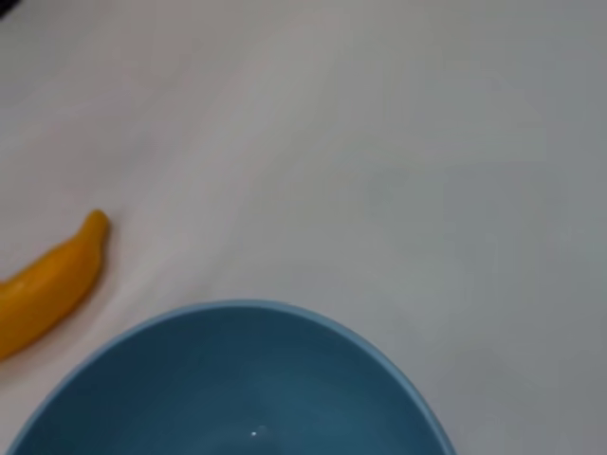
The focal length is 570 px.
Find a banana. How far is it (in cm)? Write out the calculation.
Position in the image: (47, 284)
Opposite edges: (33, 262), (71, 312)
Size in the image = √((71 − 33)² + (312 − 262)²) = 63 px
True size ≈ 3.5 cm
Distance from the camera = focal length × true size / size in the image = 570 × 3.5 / 63 = 31.7 cm
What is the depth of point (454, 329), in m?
0.243
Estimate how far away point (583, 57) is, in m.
0.318
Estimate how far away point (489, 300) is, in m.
0.246
